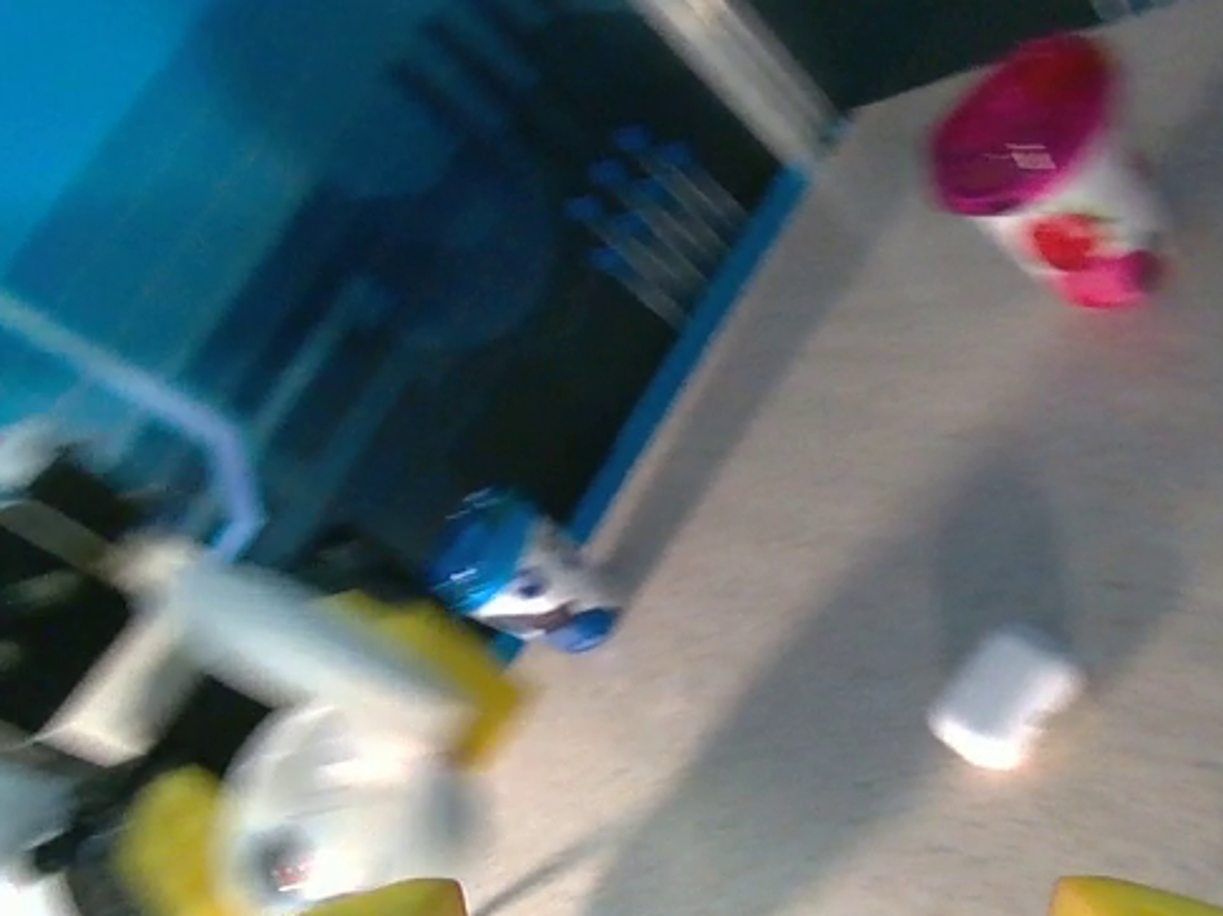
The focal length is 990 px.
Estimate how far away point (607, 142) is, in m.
0.82
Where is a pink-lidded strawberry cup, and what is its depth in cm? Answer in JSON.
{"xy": [1030, 162], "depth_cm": 42.7}
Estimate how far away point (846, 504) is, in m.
0.57
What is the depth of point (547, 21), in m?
0.78
